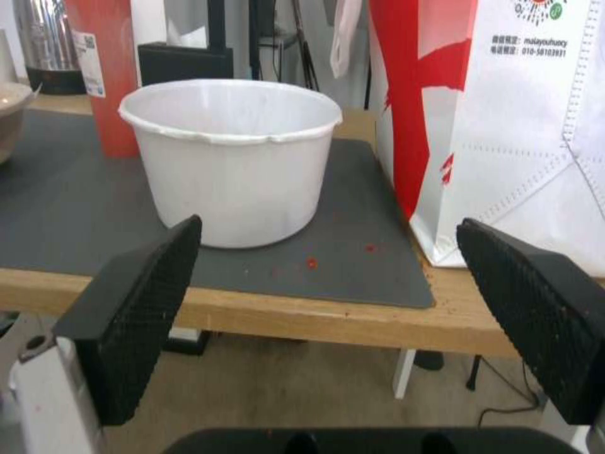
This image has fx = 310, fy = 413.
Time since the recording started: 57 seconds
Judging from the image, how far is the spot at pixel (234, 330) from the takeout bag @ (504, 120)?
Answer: 27.0 centimetres
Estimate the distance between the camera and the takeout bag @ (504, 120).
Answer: 26.6 centimetres
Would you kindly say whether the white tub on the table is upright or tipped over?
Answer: The white tub is standing upright.
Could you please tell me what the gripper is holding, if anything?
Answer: Nothing
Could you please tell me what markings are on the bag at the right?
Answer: Red shapes and printed dark text
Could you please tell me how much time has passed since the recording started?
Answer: 57 seconds
